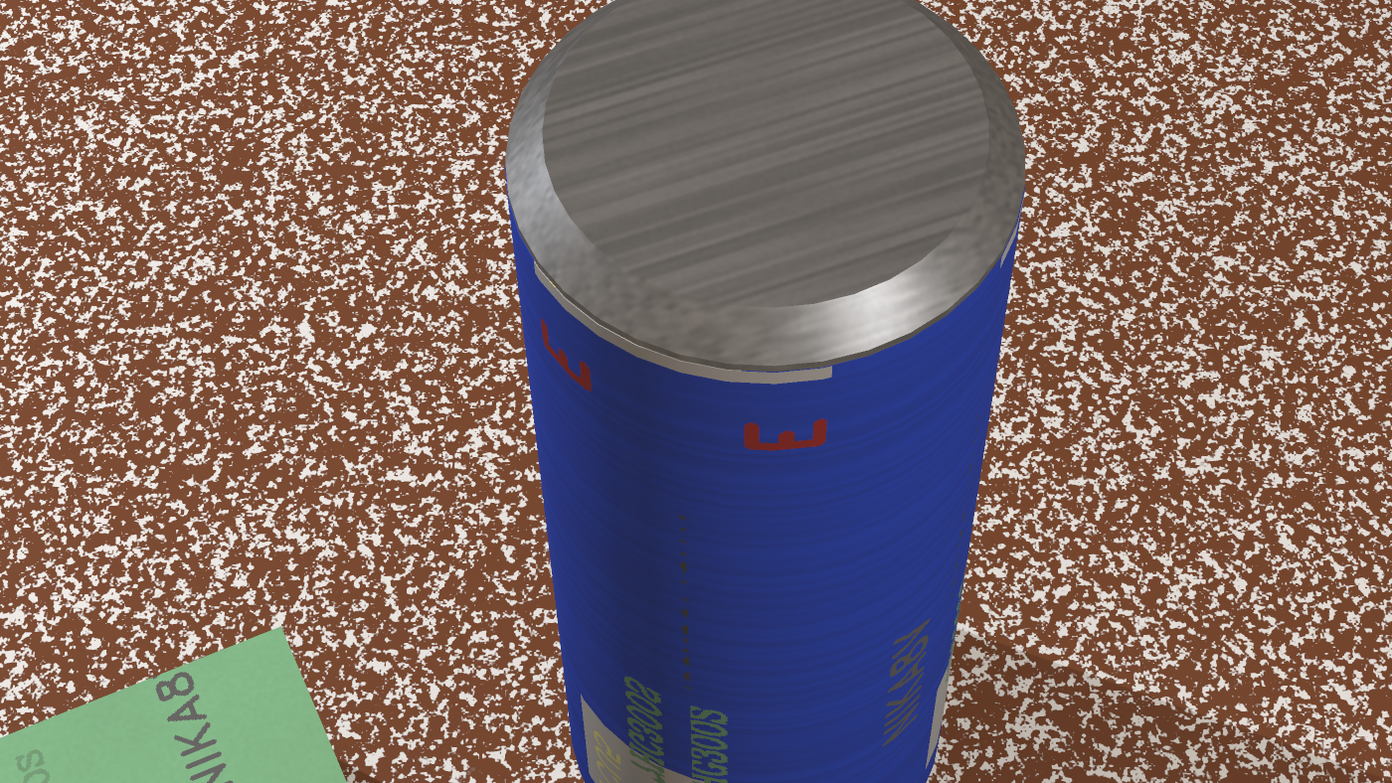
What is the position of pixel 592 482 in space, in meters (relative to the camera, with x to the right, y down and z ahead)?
(-0.011, 0.010, 0.271)

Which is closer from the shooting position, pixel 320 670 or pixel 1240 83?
pixel 320 670

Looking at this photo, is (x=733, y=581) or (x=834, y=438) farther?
(x=733, y=581)

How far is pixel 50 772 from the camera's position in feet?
1.07

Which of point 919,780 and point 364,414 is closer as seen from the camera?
point 919,780

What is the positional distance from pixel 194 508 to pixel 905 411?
16.5 cm

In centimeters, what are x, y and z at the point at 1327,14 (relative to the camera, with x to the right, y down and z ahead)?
(11.1, -6.6, 43.8)

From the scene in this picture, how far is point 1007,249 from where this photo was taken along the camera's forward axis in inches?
9.81

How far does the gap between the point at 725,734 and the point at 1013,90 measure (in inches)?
6.45

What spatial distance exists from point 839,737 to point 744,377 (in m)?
0.08

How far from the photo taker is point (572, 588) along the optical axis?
0.30m

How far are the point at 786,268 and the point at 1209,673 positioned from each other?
5.96 inches

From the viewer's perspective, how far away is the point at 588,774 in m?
0.34

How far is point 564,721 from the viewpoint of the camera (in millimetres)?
362

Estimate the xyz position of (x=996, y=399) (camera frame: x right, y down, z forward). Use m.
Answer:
(0.047, 0.001, 0.393)

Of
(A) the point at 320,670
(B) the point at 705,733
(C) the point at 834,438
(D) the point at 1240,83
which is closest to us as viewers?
(C) the point at 834,438

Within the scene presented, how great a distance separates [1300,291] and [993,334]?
0.16 metres

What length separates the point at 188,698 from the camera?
331mm

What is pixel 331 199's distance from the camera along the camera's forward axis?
417 mm

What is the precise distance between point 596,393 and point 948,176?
42 mm

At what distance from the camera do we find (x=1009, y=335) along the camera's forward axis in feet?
1.31

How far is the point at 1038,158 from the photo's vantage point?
1.379 feet

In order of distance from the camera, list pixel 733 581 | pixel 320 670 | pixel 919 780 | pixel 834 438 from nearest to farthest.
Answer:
pixel 834 438 → pixel 733 581 → pixel 919 780 → pixel 320 670
